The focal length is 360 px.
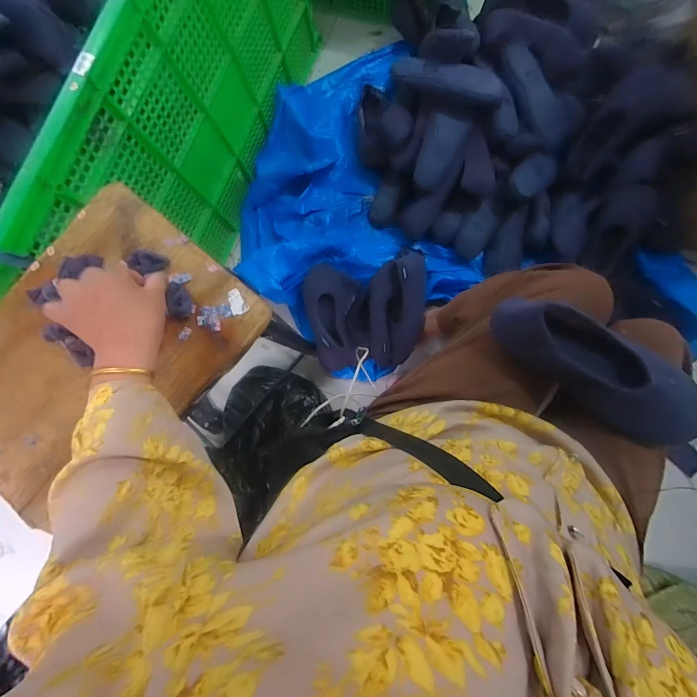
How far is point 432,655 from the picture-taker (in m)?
0.170

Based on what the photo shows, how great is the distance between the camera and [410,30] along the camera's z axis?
3.185 feet

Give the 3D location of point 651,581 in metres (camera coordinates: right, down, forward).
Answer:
(0.693, 0.529, 0.814)

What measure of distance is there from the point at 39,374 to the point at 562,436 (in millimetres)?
650

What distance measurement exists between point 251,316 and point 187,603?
312 millimetres

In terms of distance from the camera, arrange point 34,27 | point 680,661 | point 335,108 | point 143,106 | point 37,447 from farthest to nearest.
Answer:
point 335,108
point 34,27
point 143,106
point 37,447
point 680,661

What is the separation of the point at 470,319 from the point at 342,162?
670 millimetres

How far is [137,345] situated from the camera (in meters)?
0.374

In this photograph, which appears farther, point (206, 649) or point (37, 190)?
point (37, 190)

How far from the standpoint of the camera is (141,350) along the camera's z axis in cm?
37.4

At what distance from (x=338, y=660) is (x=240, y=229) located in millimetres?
1019

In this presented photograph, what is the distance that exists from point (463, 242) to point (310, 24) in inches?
29.29

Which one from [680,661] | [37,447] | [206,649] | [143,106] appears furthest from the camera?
[143,106]

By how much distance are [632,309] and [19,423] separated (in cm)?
121.6

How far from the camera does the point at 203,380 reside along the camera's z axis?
455mm

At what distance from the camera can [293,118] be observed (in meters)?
0.944

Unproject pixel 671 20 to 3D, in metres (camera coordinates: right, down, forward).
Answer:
(0.882, -0.898, 0.910)

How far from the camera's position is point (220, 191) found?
907mm

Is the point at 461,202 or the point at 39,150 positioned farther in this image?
the point at 461,202

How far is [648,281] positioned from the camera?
799 millimetres

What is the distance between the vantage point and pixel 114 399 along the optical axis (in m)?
0.342

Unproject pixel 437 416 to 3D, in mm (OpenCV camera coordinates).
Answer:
(103, 76, 413)

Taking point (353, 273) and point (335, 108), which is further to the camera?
point (335, 108)
